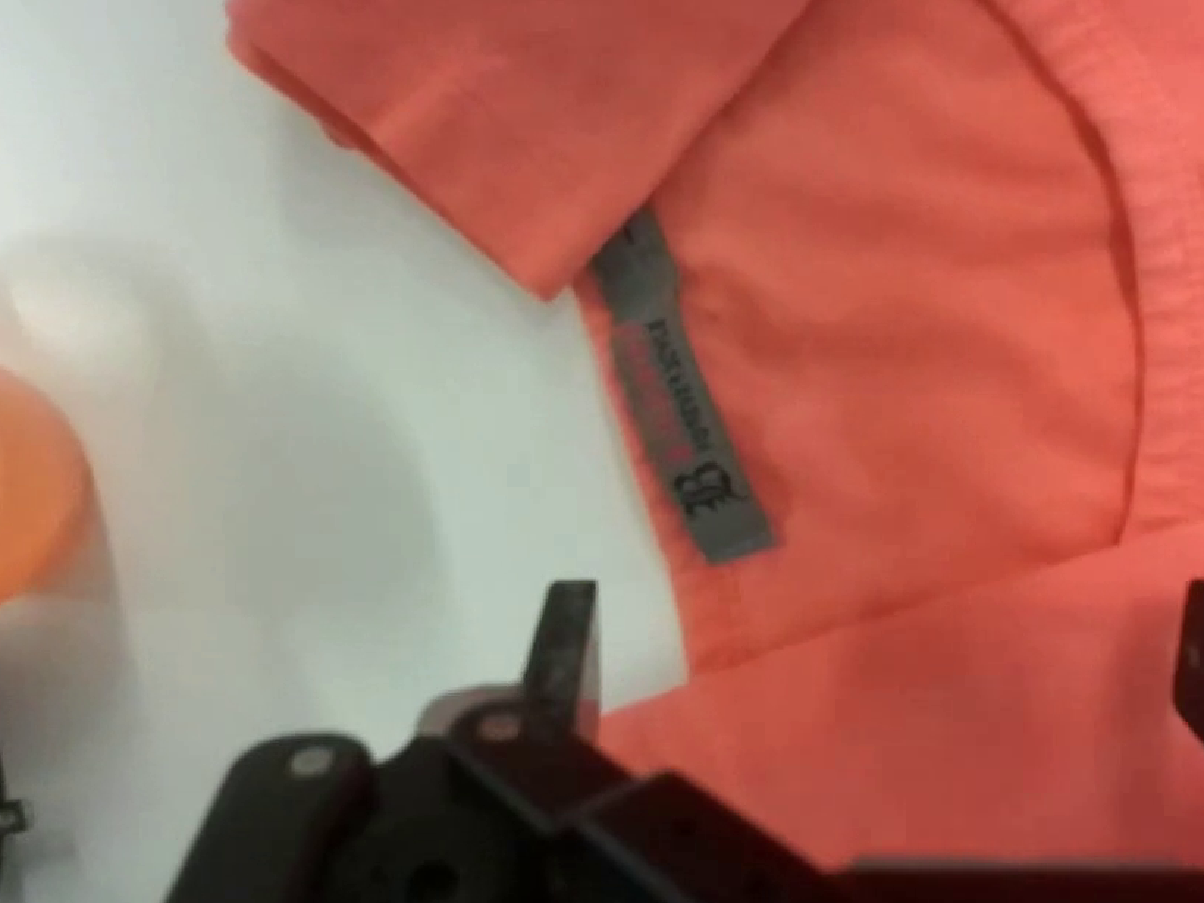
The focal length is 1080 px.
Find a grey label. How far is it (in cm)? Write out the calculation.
Position in the image: (661, 378)
Endpoints: (615, 237), (733, 559)
Apparent span = sqrt((733 - 615)**2 + (559 - 237)**2) = 343 px
Physical span ~ 5.9 cm
Distance = focal length * physical span / apparent span = 1080 * 5.9 / 343 = 18.6 cm
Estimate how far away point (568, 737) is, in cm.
11.5
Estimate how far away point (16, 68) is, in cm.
19.8
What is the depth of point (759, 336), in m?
0.182
